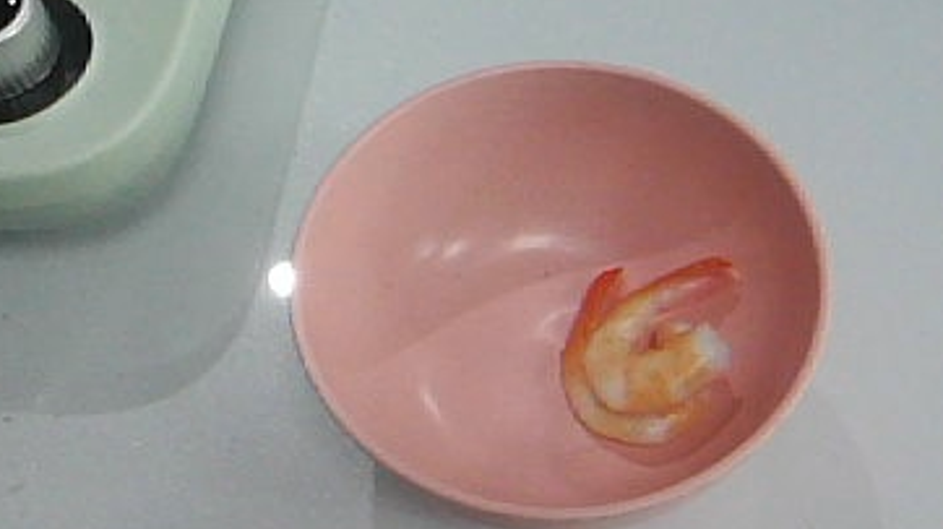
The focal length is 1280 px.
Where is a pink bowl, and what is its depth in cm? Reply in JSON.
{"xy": [457, 235], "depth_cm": 37.2}
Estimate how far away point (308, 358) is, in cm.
30.9
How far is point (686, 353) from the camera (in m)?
0.338
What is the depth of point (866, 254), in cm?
38.7
